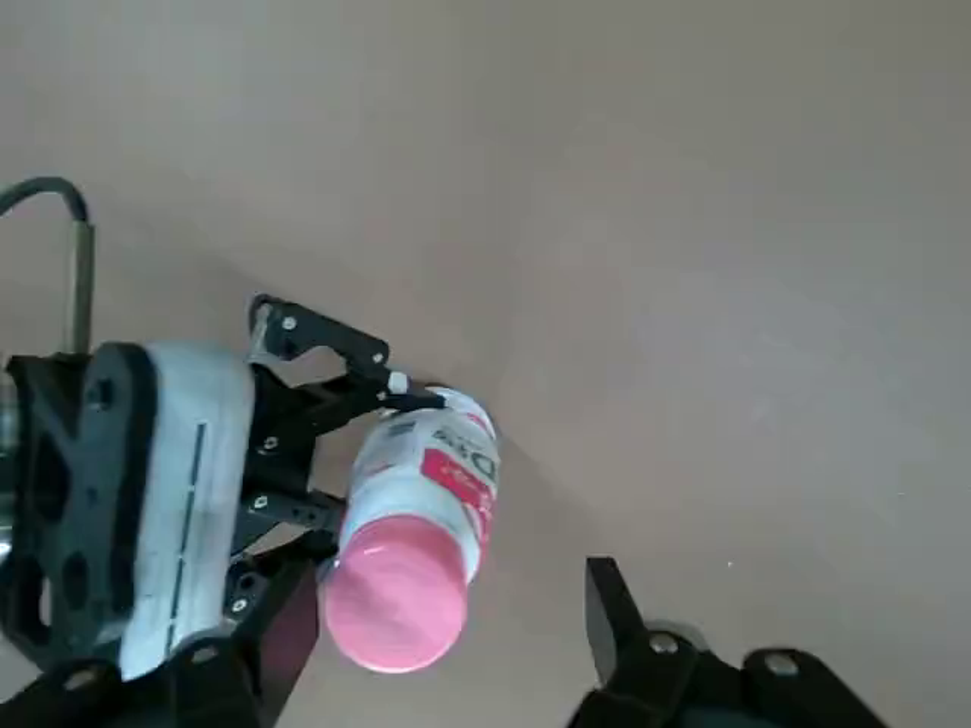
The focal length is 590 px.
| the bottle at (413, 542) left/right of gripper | left |
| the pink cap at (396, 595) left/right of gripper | left |
